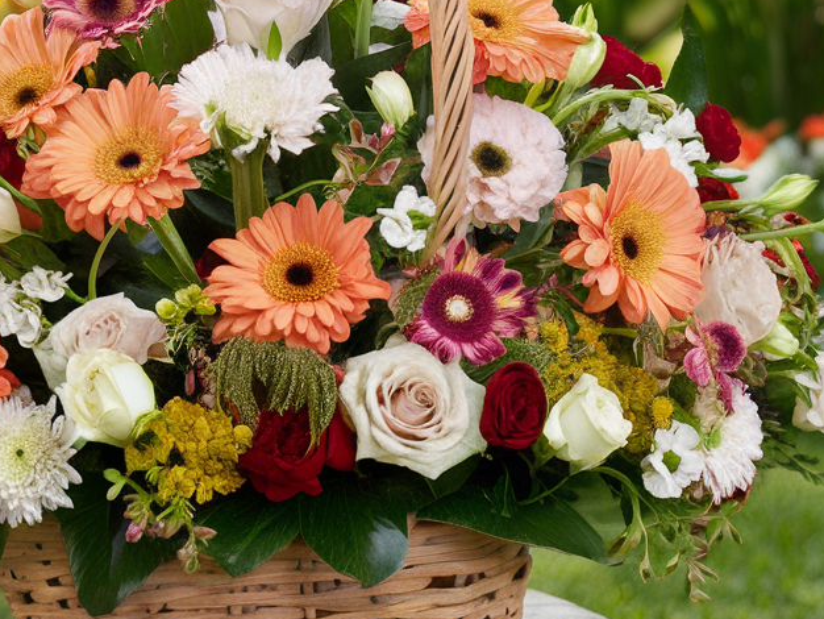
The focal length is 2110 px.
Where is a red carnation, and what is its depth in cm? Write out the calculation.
Location: (295, 453)
Endpoints: (240, 466), (356, 439)
Size in the image = sqrt((356 - 240)^2 + (466 - 439)^2) = 119 px
True size ≈ 5.8 cm
Depth = focal length * true size / size in the image = 2110 * 5.8 / 119 = 102.8 cm
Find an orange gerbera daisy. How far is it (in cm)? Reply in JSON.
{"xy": [507, 21], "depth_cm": 112.5}
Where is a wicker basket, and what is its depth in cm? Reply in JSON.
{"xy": [300, 592], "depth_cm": 105.3}
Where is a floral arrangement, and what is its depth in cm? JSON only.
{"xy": [262, 287], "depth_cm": 103.2}
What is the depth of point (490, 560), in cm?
107.9
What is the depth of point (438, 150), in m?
1.047
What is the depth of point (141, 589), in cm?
105.3
